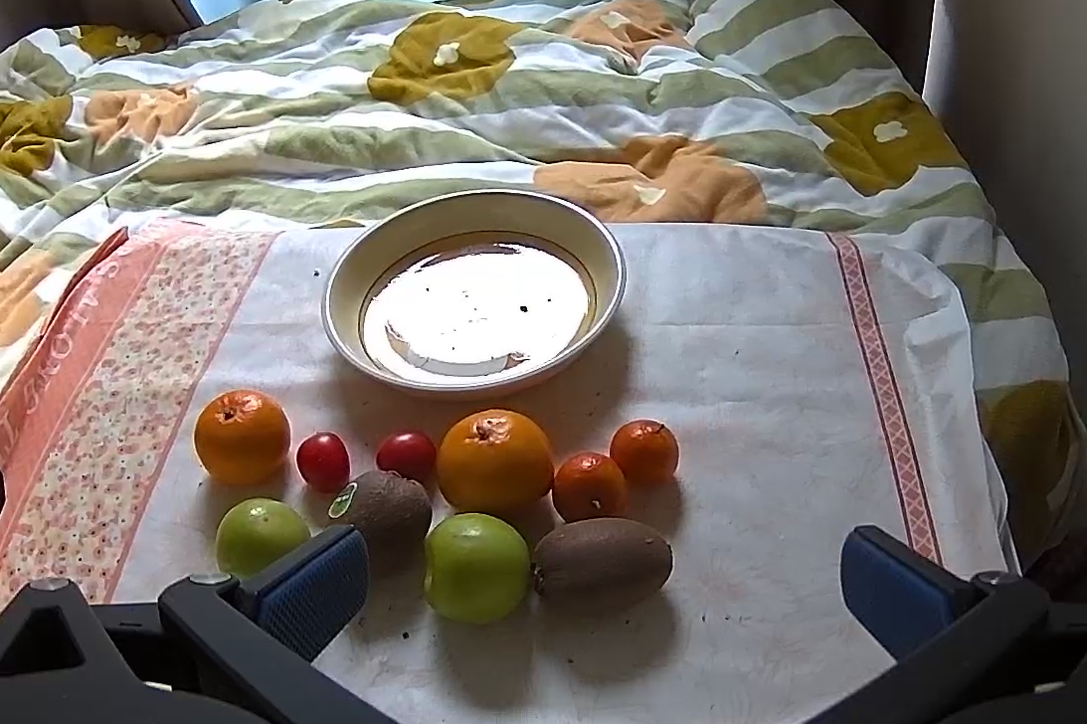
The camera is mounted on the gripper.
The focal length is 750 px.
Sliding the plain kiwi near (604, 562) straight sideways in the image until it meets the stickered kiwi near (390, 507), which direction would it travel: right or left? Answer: left
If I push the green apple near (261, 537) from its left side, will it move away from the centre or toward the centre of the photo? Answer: toward the centre
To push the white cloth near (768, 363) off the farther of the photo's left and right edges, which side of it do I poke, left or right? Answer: right
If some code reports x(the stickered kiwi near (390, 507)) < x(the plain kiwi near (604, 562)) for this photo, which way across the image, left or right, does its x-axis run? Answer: right
